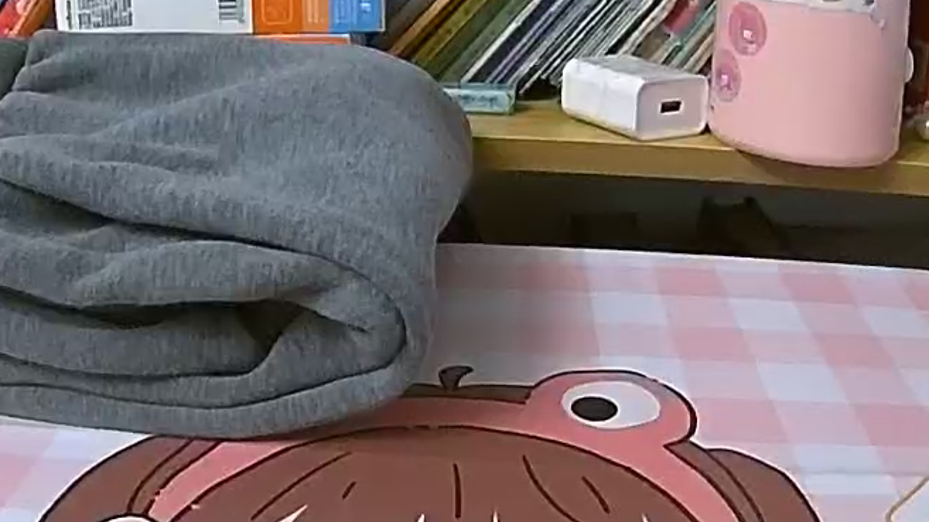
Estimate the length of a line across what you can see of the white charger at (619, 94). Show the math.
Real size ≈ 6.4 cm
Endpoints: (561, 80), (706, 116)
Apparent size = √((706 - 561)² + (116 - 80)²) = 149 px
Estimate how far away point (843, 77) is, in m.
0.371
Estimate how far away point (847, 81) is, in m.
0.371
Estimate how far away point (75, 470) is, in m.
0.279
